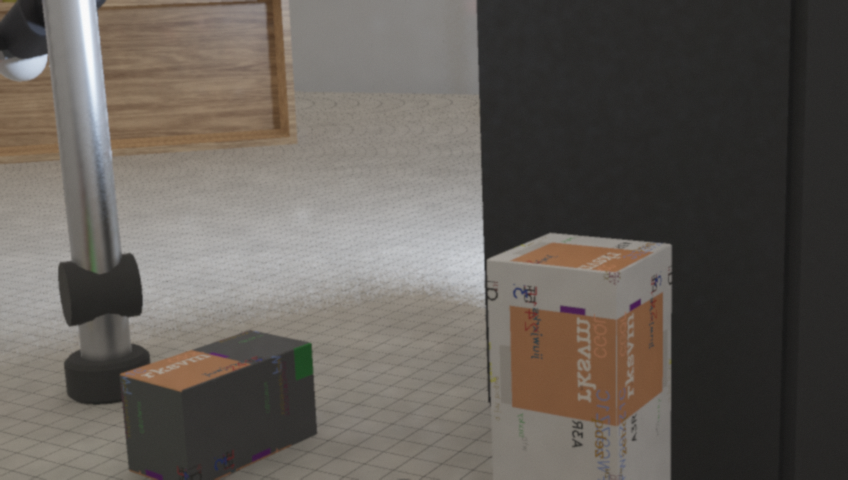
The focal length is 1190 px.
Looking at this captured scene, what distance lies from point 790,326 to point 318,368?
1.714 ft

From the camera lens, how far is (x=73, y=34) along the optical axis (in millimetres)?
964

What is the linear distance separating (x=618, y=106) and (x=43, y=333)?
723 mm

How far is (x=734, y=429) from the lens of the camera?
2.328ft

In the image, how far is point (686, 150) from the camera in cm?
71.4

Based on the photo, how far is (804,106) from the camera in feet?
2.070

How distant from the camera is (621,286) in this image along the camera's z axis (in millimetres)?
585

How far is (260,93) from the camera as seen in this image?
2792mm

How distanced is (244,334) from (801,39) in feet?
1.620

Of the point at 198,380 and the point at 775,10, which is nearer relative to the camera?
the point at 775,10

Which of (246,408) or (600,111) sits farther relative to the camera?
(246,408)

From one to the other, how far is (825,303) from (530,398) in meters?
0.180

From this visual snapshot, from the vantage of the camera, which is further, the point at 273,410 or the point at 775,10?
the point at 273,410

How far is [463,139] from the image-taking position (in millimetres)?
2623

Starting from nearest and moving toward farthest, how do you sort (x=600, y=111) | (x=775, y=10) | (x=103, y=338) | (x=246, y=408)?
(x=775, y=10)
(x=600, y=111)
(x=246, y=408)
(x=103, y=338)

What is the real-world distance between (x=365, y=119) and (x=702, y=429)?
2.419m

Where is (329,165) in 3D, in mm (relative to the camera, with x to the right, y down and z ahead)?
(-185, -146, 2318)

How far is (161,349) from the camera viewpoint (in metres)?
1.160

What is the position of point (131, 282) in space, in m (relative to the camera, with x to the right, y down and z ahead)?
(-0.248, 0.036, 1.007)

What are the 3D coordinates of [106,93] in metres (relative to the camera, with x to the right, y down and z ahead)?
(-0.726, -0.335, 2.710)

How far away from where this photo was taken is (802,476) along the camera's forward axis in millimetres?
678

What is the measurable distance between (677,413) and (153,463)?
369mm

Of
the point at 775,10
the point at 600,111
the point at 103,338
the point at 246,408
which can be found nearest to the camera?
the point at 775,10
